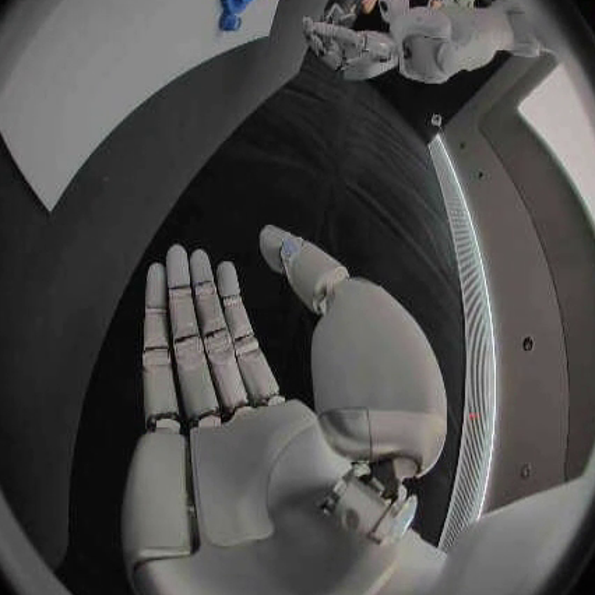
Say which is nearer to the lens: the surface at column 340, row 138 or the surface at column 148, row 172.
A. the surface at column 340, row 138
B. the surface at column 148, row 172
B
what depth is the surface at column 391, row 236 at
A. 0.271m
B. 1.118m
C. 0.551m
D. 0.134m
B
Would you say the surface at column 295, row 192 sits under 2m away from the camera?
A. Yes
B. No
A
Do you think the surface at column 345, row 233 or the surface at column 194, row 166 is closer to the camera?
A. the surface at column 345, row 233
B. the surface at column 194, row 166
B
For this image, determine the depth of the surface at column 335, row 85.
A. 2.628m
B. 1.301m
B
How distant is the surface at column 194, row 166 from the surface at column 340, row 138?
A. 1.153m
B. 0.681m
A
For the log: distance between the surface at column 295, row 192 and the surface at column 335, row 85?
A. 2.058m
B. 5.000m
C. 3.208m
D. 1.320m
D
